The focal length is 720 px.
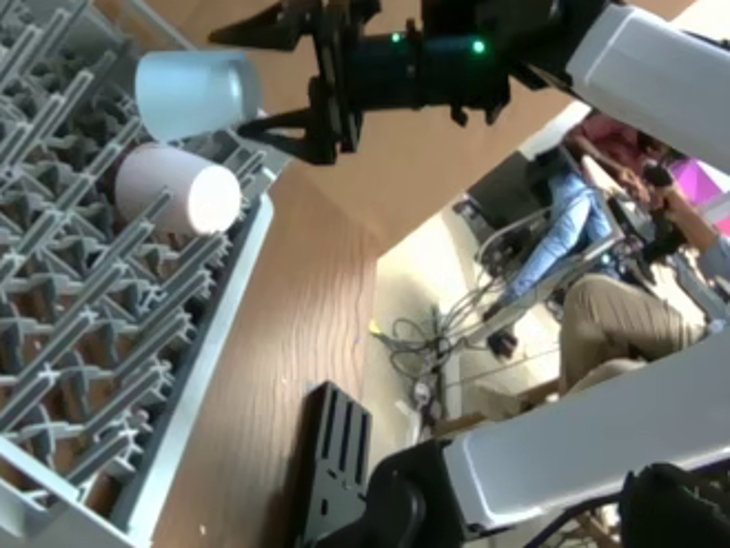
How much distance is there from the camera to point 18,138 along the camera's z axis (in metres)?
0.472

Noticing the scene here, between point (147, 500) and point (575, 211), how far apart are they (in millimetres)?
3240

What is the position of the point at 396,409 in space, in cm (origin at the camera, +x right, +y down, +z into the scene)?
(11.1, 51.5, 280.4)

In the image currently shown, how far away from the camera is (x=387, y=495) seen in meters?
0.478

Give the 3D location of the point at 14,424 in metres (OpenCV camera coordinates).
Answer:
(-0.216, 0.093, 0.426)

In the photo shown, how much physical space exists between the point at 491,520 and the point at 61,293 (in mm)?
333

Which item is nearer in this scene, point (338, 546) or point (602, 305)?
point (338, 546)

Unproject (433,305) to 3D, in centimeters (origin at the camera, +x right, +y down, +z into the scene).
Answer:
(32.4, 14.8, 358.0)

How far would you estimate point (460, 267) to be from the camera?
3.988m

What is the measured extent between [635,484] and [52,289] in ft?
1.553

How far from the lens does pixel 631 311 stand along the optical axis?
246.4 cm

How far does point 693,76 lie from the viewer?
411 millimetres

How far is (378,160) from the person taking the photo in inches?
37.62

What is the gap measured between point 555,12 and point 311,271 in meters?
0.452

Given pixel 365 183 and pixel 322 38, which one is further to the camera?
pixel 365 183

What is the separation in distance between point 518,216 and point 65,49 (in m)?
3.485

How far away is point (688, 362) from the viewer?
15.67 inches

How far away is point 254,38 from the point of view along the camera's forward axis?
502mm

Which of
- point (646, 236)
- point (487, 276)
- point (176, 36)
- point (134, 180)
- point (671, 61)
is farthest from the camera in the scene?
point (487, 276)

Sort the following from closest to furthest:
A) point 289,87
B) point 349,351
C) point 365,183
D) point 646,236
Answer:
point 349,351, point 289,87, point 365,183, point 646,236

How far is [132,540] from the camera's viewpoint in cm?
34.0

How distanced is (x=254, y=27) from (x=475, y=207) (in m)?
3.639

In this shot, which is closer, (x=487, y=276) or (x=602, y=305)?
(x=602, y=305)
